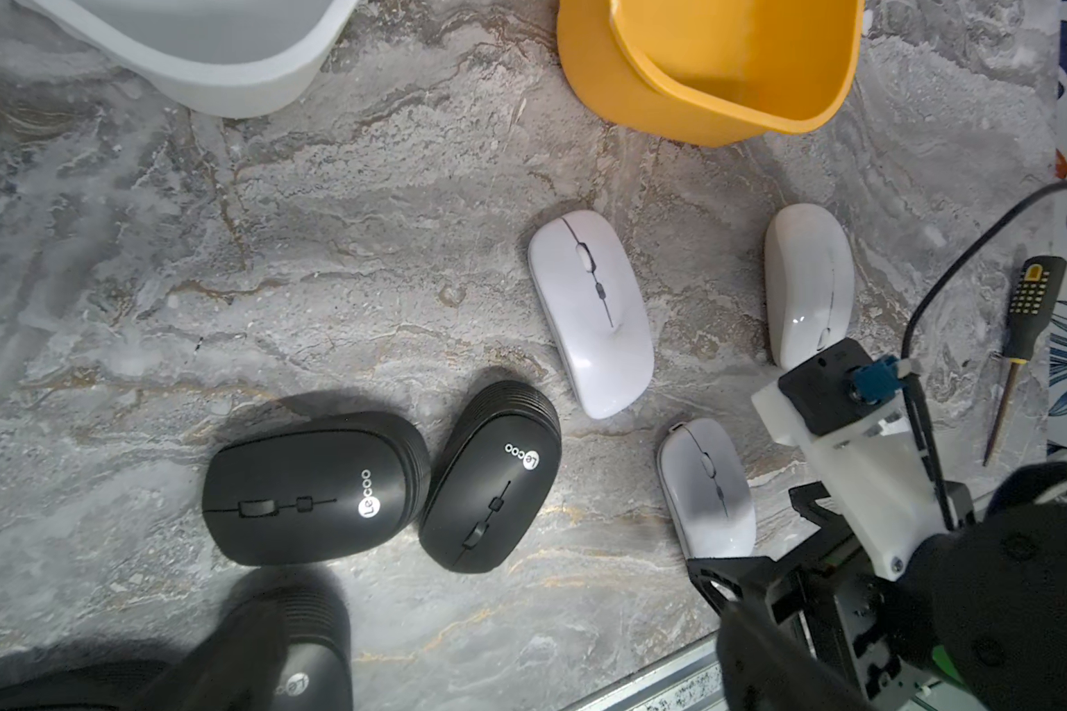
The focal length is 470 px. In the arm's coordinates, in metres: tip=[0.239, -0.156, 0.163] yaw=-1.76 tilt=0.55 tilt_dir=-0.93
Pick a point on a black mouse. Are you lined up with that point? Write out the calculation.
Black mouse: pixel (493, 478)
Where the gripper would land: (396, 474)
Gap right in the picture ≈ 0.047 m
Gap up in the picture ≈ -0.007 m
Picture right, in the arm's axes = (cos(yaw), sin(yaw)) = (cos(-1.76), sin(-1.76)) = (-0.188, -0.982)
Picture up, in the arm's axes = (-sin(yaw), cos(yaw)) = (0.982, -0.188)
Move = gap right × picture right + gap up × picture up = 0.047 × (-0.188, -0.982) + (-0.007) × (0.982, -0.188) = (-0.016, -0.045) m
Target = tip + move = (0.239, -0.156) + (-0.016, -0.045) = (0.223, -0.201) m
Length of the move = √((-0.016)² + (-0.045)²) = 0.048 m
Lined up (within 0.02 m)? 0.048 ≥ 0.02, so no
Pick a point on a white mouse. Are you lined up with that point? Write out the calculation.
White mouse: pixel (582, 272)
Where the gripper would land: (396, 474)
Gap right in the picture ≈ 0.099 m
Gap up in the picture ≈ 0.089 m
Picture right, in the arm's axes = (cos(yaw), sin(yaw)) = (cos(-1.76), sin(-1.76)) = (-0.188, -0.982)
Picture up, in the arm's axes = (-sin(yaw), cos(yaw)) = (0.982, -0.188)
Move = gap right × picture right + gap up × picture up = 0.099 × (-0.188, -0.982) + 0.089 × (0.982, -0.188) = (0.069, -0.114) m
Target = tip + move = (0.239, -0.156) + (0.069, -0.114) = (0.308, -0.270) m
Length of the move = √(0.069² + (-0.114)²) = 0.133 m
Lined up (within 0.02 m)? 0.133 ≥ 0.02, so no
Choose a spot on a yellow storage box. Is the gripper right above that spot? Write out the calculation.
Yellow storage box: pixel (702, 57)
Where the gripper would land: (396, 474)
Gap right in the picture ≈ 0.198 m
Gap up in the picture ≈ 0.221 m
Picture right, in the arm's axes = (cos(yaw), sin(yaw)) = (cos(-1.76), sin(-1.76)) = (-0.188, -0.982)
Picture up, in the arm's axes = (-sin(yaw), cos(yaw)) = (0.982, -0.188)
Move = gap right × picture right + gap up × picture up = 0.198 × (-0.188, -0.982) + 0.221 × (0.982, -0.188) = (0.180, -0.236) m
Target = tip + move = (0.239, -0.156) + (0.180, -0.236) = (0.419, -0.392) m
Length of the move = √(0.180² + (-0.236)²) = 0.297 m
Lined up (within 0.02 m)? 0.297 ≥ 0.02, so no
